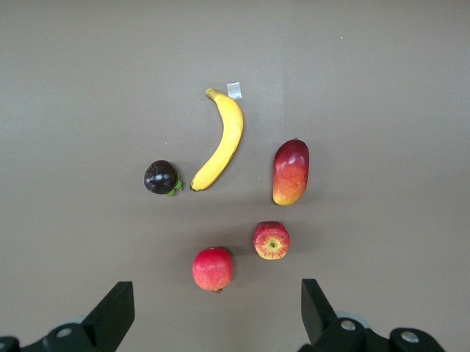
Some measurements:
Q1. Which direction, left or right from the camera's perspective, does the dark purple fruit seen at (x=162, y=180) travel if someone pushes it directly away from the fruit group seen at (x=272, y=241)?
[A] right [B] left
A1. B

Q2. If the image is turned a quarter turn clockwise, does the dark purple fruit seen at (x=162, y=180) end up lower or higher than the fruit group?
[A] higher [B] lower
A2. A

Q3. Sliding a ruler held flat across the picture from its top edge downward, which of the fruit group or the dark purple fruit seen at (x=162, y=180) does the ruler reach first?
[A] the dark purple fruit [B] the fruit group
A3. A

